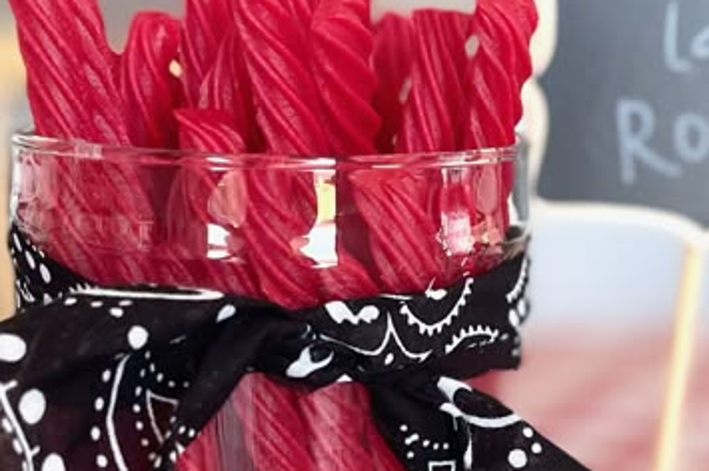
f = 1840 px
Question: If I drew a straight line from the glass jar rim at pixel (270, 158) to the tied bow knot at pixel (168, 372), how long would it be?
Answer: 4.3 cm.

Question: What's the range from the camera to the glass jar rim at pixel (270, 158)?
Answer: 32.5 cm.

